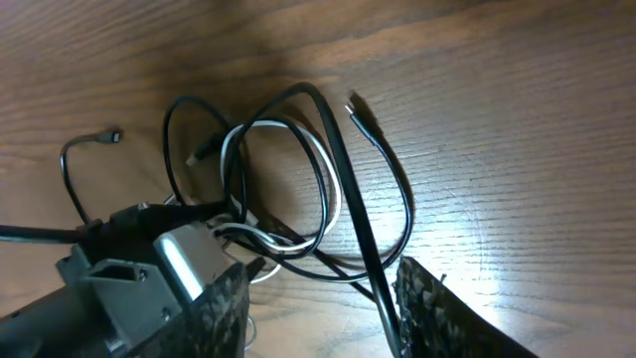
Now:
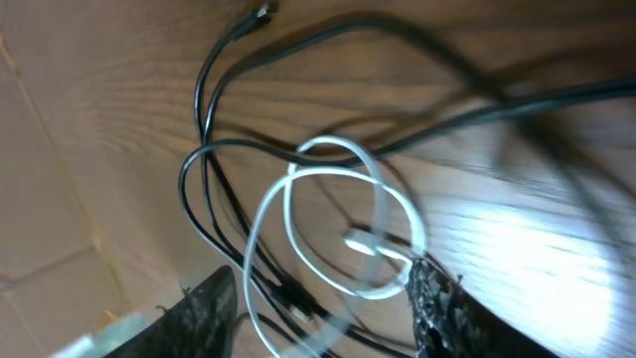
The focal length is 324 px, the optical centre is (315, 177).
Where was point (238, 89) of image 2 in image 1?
[78, 95]
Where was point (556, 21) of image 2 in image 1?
[187, 40]
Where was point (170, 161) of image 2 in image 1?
[35, 166]
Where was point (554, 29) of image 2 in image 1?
[187, 43]
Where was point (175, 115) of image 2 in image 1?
[34, 126]
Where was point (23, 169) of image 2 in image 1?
out of view
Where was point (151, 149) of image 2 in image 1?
[13, 163]
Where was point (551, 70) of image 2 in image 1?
[192, 57]
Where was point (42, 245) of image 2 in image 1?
out of view
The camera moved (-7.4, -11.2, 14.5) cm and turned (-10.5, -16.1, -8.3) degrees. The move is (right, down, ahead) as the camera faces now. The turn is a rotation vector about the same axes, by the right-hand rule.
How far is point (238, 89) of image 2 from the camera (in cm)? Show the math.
Match in image 1: (78, 95)
Lens distortion: small
With the camera's turn undone = (78, 95) rotated by (10.5, 16.1, 8.3) degrees = (202, 19)
Parallax in y = 19 - 89 = -70 px
Pixels from centre = 19 - 177 = -158 px
Depth = (focal length * move down - pixels from centre * move ahead) / parallax = (324 * (-11.2) - (-158) * 14.5) / (-70) = (-3628.8 - (-2291)) / (-70) = -1337.8 / (-70) = 19.1 cm
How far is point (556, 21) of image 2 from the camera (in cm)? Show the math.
Match in image 1: (187, 40)
Lens distortion: small
With the camera's turn undone = (187, 40) rotated by (10.5, 16.1, 8.3) degrees = (302, -37)
Parallax in x = 302 - 556 = -254 px
Pixels from centre = 302 - 315 = -13 px
Depth = (focal length * move right - pixels from centre * move ahead) / parallax = (324 * (-7.4) - (-13) * 14.5) / (-254) = (-2397.6 - (-188.5)) / (-254) = -2209.1 / (-254) = 8.7 cm
